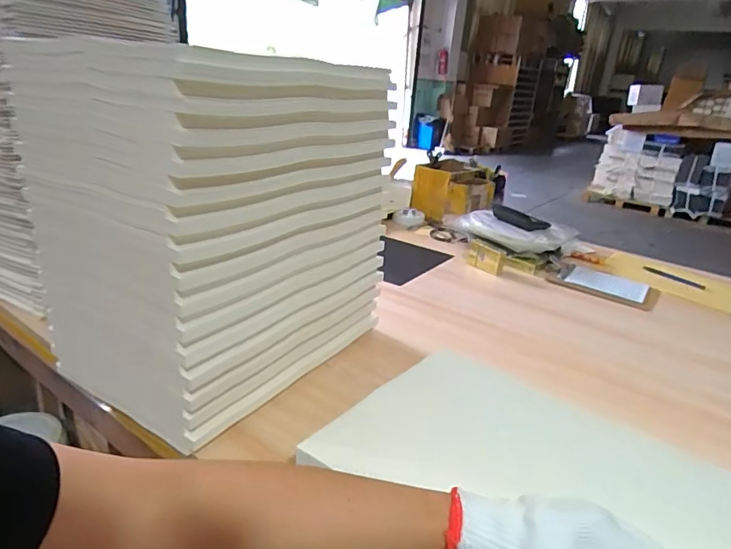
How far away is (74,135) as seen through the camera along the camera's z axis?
0.482 m

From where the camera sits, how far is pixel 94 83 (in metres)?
0.449

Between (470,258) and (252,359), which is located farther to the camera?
(470,258)

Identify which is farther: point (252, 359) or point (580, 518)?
point (252, 359)

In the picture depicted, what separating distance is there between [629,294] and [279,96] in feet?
2.753

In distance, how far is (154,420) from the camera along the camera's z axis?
55.3 centimetres

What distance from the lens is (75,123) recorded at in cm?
47.7

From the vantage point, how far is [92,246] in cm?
52.4

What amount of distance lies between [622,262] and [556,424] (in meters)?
0.797

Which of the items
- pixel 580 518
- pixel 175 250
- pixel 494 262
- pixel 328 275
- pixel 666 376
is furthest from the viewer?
pixel 494 262

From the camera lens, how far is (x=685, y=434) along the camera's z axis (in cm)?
63.5

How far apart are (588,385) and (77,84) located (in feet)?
2.408

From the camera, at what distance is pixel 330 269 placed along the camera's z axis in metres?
0.653

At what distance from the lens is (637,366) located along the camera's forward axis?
0.757 meters

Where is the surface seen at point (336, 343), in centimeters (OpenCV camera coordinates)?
(-4.2, 10.0, 70.6)

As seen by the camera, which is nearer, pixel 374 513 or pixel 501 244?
pixel 374 513

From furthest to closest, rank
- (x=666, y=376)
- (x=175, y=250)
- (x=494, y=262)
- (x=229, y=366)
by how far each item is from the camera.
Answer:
(x=494, y=262) > (x=666, y=376) > (x=229, y=366) > (x=175, y=250)

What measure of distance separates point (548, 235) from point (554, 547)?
0.929 metres

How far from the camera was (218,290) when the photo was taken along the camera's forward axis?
49.8 centimetres

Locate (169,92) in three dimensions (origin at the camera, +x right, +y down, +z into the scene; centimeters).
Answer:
(-16.0, -14.9, 40.2)

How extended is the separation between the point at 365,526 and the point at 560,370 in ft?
1.632

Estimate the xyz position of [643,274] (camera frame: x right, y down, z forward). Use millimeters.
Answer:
(659, 0, 1135)

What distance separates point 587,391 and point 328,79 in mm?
552
